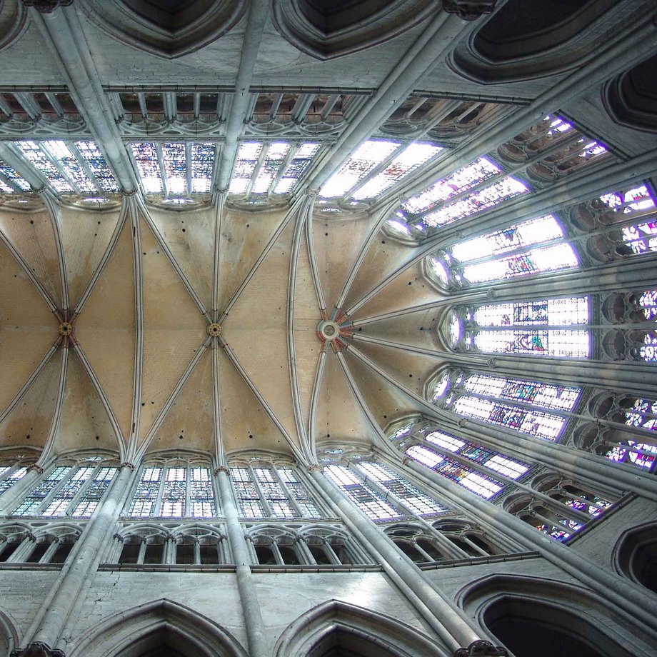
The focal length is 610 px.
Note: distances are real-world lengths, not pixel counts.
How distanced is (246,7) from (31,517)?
12.7m

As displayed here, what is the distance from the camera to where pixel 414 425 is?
84.0 feet

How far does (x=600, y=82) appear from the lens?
12.2 meters

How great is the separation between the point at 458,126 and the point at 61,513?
14.5 meters

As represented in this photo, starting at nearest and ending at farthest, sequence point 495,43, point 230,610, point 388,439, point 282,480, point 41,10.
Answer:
point 41,10
point 230,610
point 495,43
point 282,480
point 388,439

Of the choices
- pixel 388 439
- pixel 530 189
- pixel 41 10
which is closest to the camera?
pixel 41 10

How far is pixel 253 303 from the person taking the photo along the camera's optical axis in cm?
2655

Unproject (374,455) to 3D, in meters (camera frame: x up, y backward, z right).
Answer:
(-5.07, -24.09, 1.83)

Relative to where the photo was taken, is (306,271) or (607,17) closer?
(607,17)

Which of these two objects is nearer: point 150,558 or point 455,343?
point 150,558

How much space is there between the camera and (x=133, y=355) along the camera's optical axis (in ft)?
82.6

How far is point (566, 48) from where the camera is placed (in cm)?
1234

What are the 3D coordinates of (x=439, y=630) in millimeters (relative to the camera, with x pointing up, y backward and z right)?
(-5184, -10383, 1903)

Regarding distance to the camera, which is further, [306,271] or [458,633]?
[306,271]

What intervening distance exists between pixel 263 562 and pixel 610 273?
1238 cm

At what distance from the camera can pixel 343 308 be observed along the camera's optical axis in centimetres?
2788

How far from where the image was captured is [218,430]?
78.2 feet

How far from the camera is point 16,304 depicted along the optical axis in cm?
2420

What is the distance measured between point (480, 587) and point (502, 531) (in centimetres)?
289

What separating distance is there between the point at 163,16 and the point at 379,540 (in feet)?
39.7

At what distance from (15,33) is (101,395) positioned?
1605cm

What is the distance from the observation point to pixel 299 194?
22.3 meters

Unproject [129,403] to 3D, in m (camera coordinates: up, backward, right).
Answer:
(-3.00, -24.16, -7.93)
